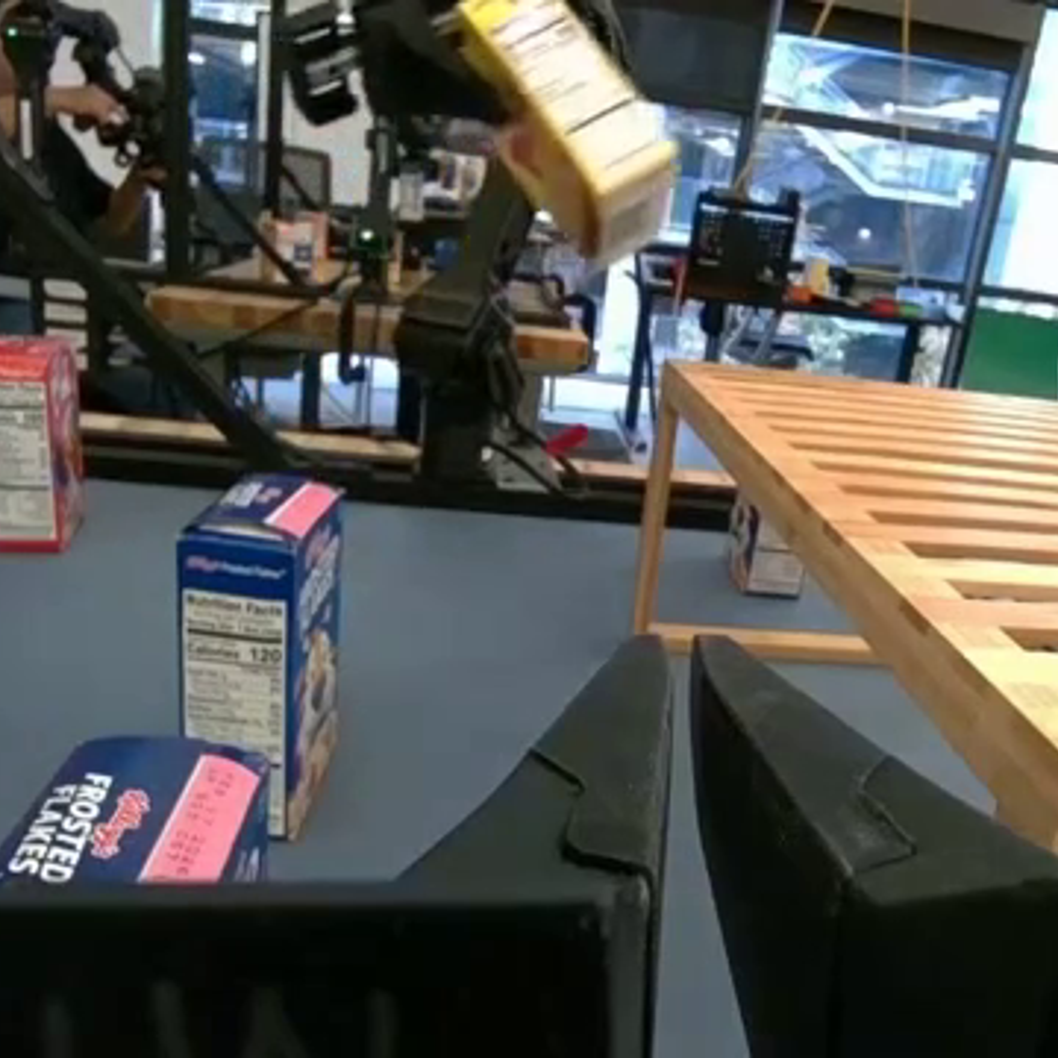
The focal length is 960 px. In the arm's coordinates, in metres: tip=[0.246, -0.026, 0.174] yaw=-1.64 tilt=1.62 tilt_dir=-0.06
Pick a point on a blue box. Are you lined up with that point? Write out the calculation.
Blue box: pixel (145, 812)
Where the gripper would land, going straight down: (655, 872)
Offset right in the picture ≈ -0.087 m
Offset up in the picture ≈ 0.056 m
Picture right, in the arm's axes = (cos(yaw), sin(yaw)) = (cos(-1.64), sin(-1.64)) = (-0.069, -0.998)
Picture up, in the arm's axes = (-sin(yaw), cos(yaw)) = (0.998, -0.069)
Move = offset right × picture right + offset up × picture up = -0.087 × (-0.069, -0.998) + 0.056 × (0.998, -0.069) = (0.062, 0.083) m
Target = tip + move = (0.246, -0.026) + (0.062, 0.083) = (0.308, 0.057) m
Distance to move = √(0.062² + 0.083²) = 0.104 m
Lined up (within 0.02 m)? 0.104 ≥ 0.02, so no
